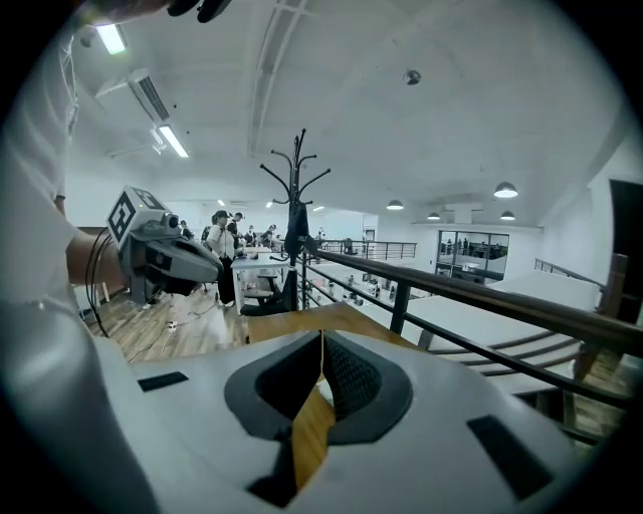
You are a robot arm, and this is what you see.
Say how far the surface at (463, 252) is from the surface at (454, 177). Measure in m. -> 3.13 metres
Straight-line distance, the surface at (243, 132) to the surface at (307, 191)? Measure in m. -> 2.23 metres
What's the depth to the surface at (288, 241)? Measure in m. -> 0.74 metres
State how much farther from the camera the surface at (463, 252) is than the surface at (454, 177). Measure in m. -> 1.38 metres
The surface at (452, 273) is how far from the camera? Measure in m. -> 5.27 metres
Depth to the surface at (307, 191), please. Measure in m. -> 4.15 metres
Please report the distance between the lens and the surface at (401, 230). Measure in m. -> 5.97 metres
Give the 3D distance separating the surface at (452, 273) and the surface at (288, 241). Measure in m. -> 7.26 metres
